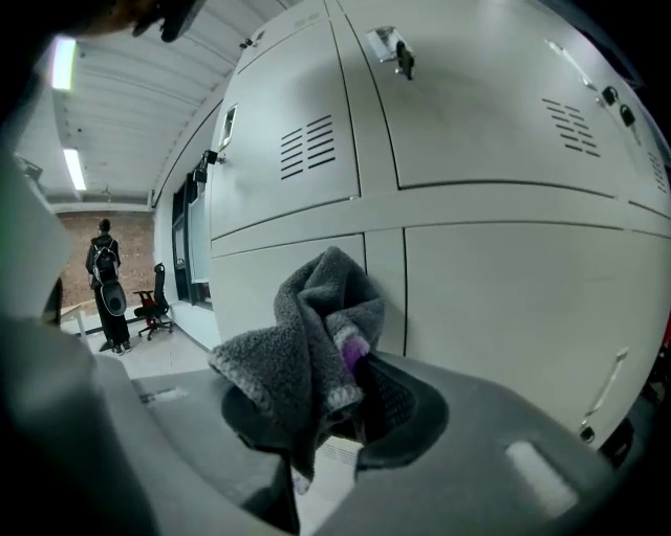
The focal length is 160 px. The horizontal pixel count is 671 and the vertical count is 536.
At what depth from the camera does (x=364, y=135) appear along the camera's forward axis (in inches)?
4.06

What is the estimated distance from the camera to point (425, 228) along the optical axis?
0.094 m

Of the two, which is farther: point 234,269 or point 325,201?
point 234,269

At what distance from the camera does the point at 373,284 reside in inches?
4.40

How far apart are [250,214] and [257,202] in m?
0.019

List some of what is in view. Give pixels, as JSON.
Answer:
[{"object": "grey cloth", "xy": [304, 347]}, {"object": "pale locker doors", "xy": [503, 293]}]

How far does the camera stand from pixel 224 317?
0.233 m

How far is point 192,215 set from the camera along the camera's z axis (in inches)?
75.13

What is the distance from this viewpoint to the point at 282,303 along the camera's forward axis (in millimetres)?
87

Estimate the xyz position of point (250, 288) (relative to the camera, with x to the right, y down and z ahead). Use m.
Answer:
(-0.112, 0.028, 0.190)

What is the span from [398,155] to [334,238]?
7.8cm

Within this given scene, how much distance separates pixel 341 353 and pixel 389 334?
0.049 m

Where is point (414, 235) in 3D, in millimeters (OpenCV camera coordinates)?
(52, -21, 97)

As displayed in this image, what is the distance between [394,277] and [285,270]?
4.10 inches

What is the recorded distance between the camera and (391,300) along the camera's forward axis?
0.108 meters

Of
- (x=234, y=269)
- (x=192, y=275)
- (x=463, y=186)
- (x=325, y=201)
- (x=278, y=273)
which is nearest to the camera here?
(x=463, y=186)

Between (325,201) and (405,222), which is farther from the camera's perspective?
(325,201)

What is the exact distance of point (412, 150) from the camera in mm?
90
